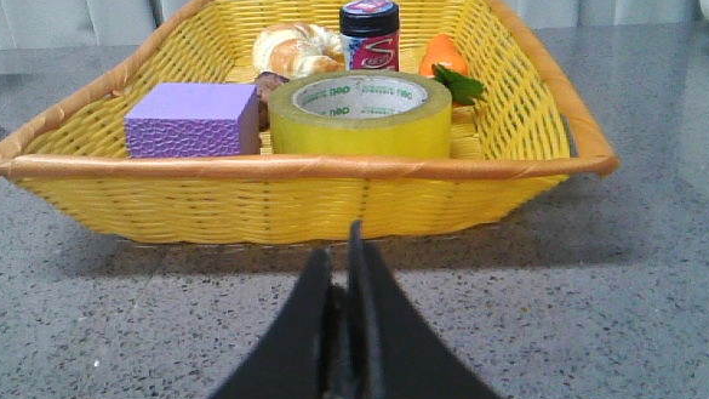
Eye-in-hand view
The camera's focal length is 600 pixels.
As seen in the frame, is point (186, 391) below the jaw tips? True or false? True.
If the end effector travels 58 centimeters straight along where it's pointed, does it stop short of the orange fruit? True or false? False.
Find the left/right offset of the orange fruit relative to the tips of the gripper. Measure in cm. 8.6 to the right
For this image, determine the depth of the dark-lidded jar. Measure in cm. 45.9
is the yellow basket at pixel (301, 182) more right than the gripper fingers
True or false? False.
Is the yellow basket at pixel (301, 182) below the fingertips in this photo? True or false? False.
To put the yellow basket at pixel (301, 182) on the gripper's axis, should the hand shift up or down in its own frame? down
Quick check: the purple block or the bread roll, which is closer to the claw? purple block
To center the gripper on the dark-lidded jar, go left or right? right
